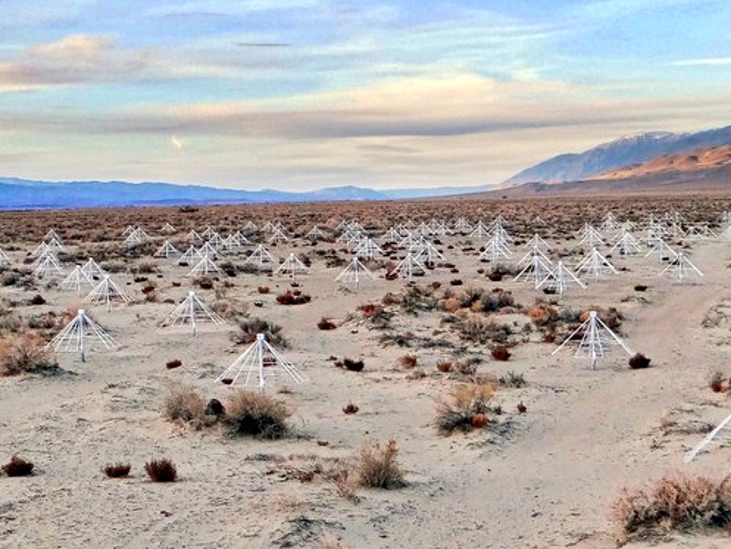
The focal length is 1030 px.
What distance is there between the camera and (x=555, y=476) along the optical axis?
16902mm

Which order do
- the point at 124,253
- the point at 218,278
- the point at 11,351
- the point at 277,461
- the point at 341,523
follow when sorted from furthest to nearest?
the point at 124,253 > the point at 218,278 > the point at 11,351 > the point at 277,461 > the point at 341,523

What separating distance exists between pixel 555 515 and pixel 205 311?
810 inches

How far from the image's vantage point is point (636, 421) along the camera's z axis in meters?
20.2

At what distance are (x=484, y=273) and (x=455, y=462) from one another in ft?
92.3

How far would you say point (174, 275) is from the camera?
46.4 m

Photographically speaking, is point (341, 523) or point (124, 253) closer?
point (341, 523)

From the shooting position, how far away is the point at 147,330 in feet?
104

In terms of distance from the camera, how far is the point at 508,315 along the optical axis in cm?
3292

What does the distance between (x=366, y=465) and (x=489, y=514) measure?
82.7 inches

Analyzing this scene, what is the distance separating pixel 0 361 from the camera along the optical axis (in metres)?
25.2

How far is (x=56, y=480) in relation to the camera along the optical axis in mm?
16553

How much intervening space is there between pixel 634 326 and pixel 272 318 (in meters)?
11.6

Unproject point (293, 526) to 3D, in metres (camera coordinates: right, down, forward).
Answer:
(-0.94, 3.34, 13.97)

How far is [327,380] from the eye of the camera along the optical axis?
24524mm

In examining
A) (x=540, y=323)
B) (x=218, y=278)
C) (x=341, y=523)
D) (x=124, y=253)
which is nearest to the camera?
(x=341, y=523)

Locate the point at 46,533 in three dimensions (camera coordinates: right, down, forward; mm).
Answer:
(-4211, 3426, 14108)

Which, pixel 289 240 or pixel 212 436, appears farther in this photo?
pixel 289 240

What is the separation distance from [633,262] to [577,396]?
27513 mm

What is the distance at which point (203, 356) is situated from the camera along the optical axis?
27.6 metres

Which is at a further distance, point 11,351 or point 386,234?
point 386,234

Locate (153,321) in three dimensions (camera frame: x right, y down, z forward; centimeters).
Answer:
(-664, 147, 3313)

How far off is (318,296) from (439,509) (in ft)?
81.0
